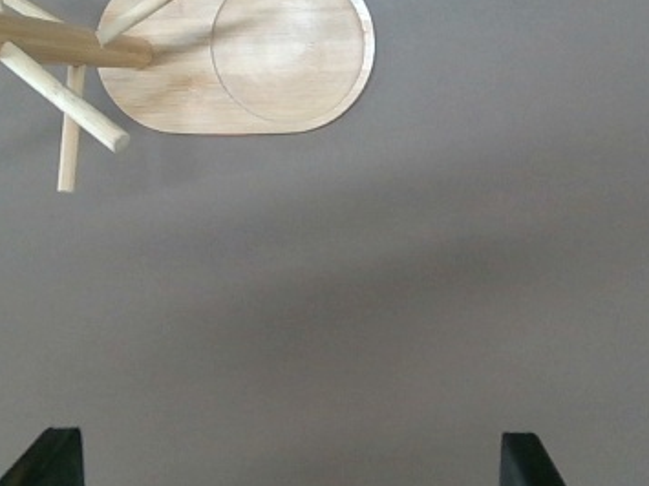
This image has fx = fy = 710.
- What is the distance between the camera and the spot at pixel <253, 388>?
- 24.4 in
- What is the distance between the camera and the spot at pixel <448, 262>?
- 23.1 in
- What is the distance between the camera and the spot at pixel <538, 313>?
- 23.4 in
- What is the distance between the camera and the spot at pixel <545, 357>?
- 23.7 in
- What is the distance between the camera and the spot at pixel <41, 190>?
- 23.1 in
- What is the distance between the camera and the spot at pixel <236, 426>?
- 24.7 in
